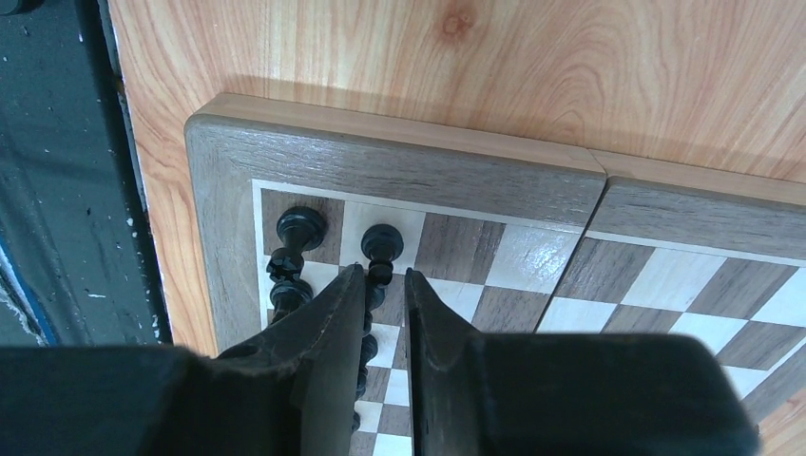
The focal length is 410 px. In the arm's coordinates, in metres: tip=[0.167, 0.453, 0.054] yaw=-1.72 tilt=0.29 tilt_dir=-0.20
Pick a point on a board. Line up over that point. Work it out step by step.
Board: at (399, 166)
Spot straight below the gripper: (382, 275)
Gap right in the image: about 0.006 m
Gap up in the image: about 0.038 m
Image right, in the arm's axes = (cos(yaw), sin(yaw)) = (cos(-1.72), sin(-1.72)) = (-0.149, -0.989)
Image up, in the arm's axes = (-sin(yaw), cos(yaw)) = (0.989, -0.149)
Move = gap right * image right + gap up * image up = 0.006 * (-0.149, -0.989) + 0.038 * (0.989, -0.149) = (0.037, -0.012) m
Target = tip + move = (0.167, 0.453) + (0.037, -0.012) = (0.204, 0.441) m
Length of the move = sqrt(0.037^2 + (-0.012)^2) = 0.039 m
Already lined up (within 0.02 m)? 0.039 >= 0.02, so no
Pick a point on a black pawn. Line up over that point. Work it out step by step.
Black pawn: at (381, 249)
Spot straight below the gripper: (382, 275)
Gap right in the image: about 0.000 m
Gap up in the image: about 0.007 m
Image right, in the arm's axes = (cos(yaw), sin(yaw)) = (cos(-1.72), sin(-1.72)) = (-0.149, -0.989)
Image up, in the arm's axes = (-sin(yaw), cos(yaw)) = (0.989, -0.149)
Move = gap right * image right + gap up * image up = 0.000 * (-0.149, -0.989) + 0.007 * (0.989, -0.149) = (0.007, -0.001) m
Target = tip + move = (0.167, 0.453) + (0.007, -0.001) = (0.174, 0.452) m
Length of the move = sqrt(0.007^2 + (-0.001)^2) = 0.007 m
Already lined up (within 0.02 m)? 0.007 < 0.02, so yes
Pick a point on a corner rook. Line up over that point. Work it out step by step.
Corner rook: at (299, 228)
Spot straight below the gripper: (382, 275)
Gap right in the image: about -0.029 m
Gap up in the image: about 0.018 m
Image right, in the arm's axes = (cos(yaw), sin(yaw)) = (cos(-1.72), sin(-1.72)) = (-0.149, -0.989)
Image up, in the arm's axes = (-sin(yaw), cos(yaw)) = (0.989, -0.149)
Move = gap right * image right + gap up * image up = -0.029 * (-0.149, -0.989) + 0.018 * (0.989, -0.149) = (0.022, 0.026) m
Target = tip + move = (0.167, 0.453) + (0.022, 0.026) = (0.189, 0.479) m
Length of the move = sqrt(0.022^2 + 0.026^2) = 0.034 m
Already lined up (within 0.02 m)? 0.034 >= 0.02, so no
